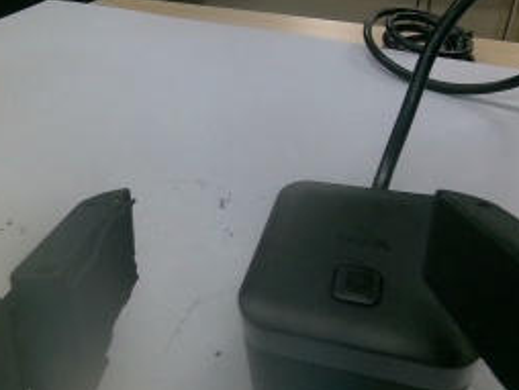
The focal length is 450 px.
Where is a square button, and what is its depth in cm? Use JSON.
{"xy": [358, 280], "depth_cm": 11.6}
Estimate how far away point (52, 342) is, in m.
0.07
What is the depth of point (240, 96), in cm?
32.7
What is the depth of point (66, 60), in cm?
41.8
